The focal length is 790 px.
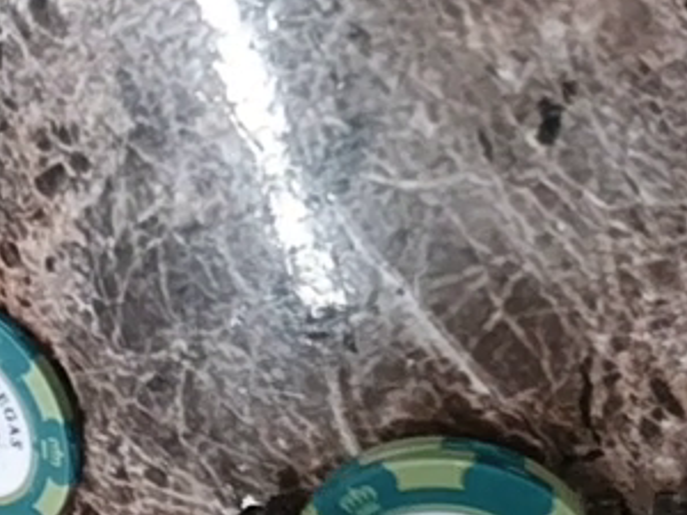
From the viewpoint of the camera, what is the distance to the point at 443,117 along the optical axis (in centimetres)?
9.1

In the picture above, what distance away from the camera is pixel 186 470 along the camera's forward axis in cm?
11.0

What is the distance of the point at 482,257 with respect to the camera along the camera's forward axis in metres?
0.094

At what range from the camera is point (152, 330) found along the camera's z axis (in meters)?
0.106

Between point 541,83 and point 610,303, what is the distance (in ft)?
0.092

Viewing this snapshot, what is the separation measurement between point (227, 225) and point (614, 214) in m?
0.048

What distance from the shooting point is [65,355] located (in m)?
0.111

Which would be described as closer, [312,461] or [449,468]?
[449,468]

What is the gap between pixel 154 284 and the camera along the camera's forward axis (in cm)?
10.5

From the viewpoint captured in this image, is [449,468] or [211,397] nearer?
[449,468]

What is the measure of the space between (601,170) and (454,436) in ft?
0.126

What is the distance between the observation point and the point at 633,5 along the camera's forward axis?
8.3cm

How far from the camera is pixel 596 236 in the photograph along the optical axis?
0.090m

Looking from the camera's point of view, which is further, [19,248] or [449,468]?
[19,248]

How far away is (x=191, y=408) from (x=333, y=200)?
3.6 centimetres

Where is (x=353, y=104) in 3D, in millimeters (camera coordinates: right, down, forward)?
(1, -18, 93)

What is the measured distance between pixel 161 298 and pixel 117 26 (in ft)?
0.120

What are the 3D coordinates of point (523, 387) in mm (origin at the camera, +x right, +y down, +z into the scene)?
(22, 17, 96)

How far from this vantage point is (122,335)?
108mm

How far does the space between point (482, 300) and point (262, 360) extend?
0.098 feet

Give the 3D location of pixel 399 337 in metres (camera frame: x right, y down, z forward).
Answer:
(0.007, 0.010, 0.098)
